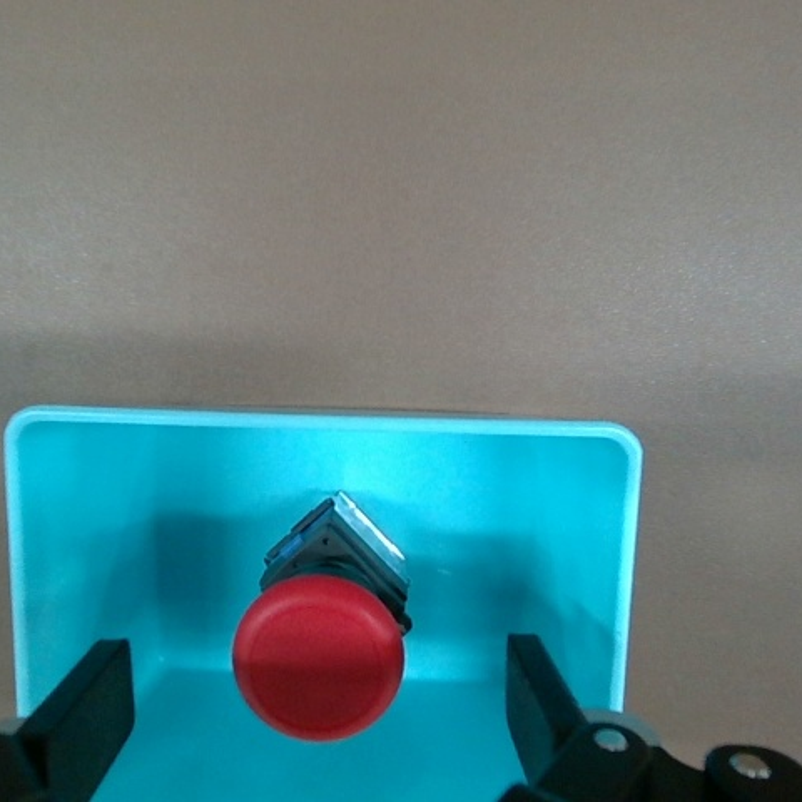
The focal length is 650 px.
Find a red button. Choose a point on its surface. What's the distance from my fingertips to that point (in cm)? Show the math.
Where the fingertips would meet: pixel (322, 653), depth ≈ 16.4 cm
Red button: pixel (318, 659), depth ≈ 14.2 cm
Forward = object depth - fingertip depth = 14.2 - 16.4 = -2.2 cm
Right of the fingertips ≈ 0.1 cm
Down from the fingertips ≈ -0.7 cm
Straight-line distance = √(forward² + right² + down²) = √((-2.2)² + 0.1² + (-0.7)²) = 2.3 cm
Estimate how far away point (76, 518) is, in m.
0.17
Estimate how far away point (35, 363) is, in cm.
21.6
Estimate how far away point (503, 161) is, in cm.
20.3
